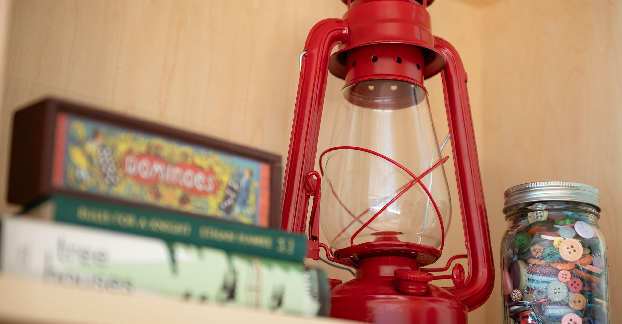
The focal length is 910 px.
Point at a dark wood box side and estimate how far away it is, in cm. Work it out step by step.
Location: (43, 143)
Opposite edges: (12, 146), (280, 165)
Span in pixels = sqrt((280 - 12)^2 + (165 - 146)^2) = 269 px
Physical span: about 15.7 cm
Distance = focal length * physical span / span in pixels = 910 * 15.7 / 269 = 53.1 cm
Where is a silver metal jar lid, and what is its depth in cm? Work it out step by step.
Location: (552, 192)
Opposite edges: (503, 194), (598, 192)
Span in pixels = sqrt((598 - 503)^2 + (194 - 192)^2) = 95 px
Physical span: about 7.7 cm
Distance = focal length * physical span / span in pixels = 910 * 7.7 / 95 = 73.8 cm
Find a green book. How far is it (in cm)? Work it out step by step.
Location: (175, 227)
Opposite edges: (28, 210), (305, 250)
Span in pixels = sqrt((305 - 28)^2 + (250 - 210)^2) = 280 px
Physical span: about 16.5 cm
Distance = focal length * physical span / span in pixels = 910 * 16.5 / 280 = 53.6 cm
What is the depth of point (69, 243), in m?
0.507
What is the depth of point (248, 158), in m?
0.590
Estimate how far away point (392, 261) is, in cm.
71.7
